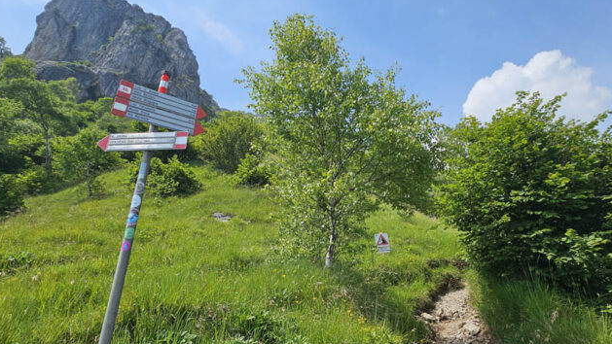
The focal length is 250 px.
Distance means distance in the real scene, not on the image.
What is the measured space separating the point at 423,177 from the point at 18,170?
1357 inches

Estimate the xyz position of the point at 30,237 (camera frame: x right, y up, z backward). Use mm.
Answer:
(-8801, -2112, -8328)

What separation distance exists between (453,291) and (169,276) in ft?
29.3

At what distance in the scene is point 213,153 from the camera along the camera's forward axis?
24.7 meters

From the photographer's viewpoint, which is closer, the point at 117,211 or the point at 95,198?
the point at 117,211

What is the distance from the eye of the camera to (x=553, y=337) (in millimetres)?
4435

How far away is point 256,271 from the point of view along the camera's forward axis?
5750 millimetres

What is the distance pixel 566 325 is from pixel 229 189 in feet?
58.6

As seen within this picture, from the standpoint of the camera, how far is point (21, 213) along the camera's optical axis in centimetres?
1412

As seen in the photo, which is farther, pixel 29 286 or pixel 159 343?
pixel 29 286

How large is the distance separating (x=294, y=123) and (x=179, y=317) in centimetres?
477

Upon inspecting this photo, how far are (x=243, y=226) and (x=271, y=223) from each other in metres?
1.50

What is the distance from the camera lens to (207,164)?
25.7 m

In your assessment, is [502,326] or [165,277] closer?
[165,277]

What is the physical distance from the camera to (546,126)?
636 centimetres

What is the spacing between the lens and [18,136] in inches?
941

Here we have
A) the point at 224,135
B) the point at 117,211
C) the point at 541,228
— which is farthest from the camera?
the point at 224,135

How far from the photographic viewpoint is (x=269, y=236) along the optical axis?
10.2 meters

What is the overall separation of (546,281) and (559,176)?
2.53m

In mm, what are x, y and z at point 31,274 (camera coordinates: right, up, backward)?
(-5557, -2090, -5266)

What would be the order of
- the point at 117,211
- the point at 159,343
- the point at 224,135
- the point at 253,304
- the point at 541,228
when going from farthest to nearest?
the point at 224,135 > the point at 117,211 > the point at 541,228 > the point at 253,304 > the point at 159,343

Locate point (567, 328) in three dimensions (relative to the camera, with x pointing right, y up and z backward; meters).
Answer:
(4.93, -2.95, -4.36)

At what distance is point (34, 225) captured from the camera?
10.3 m
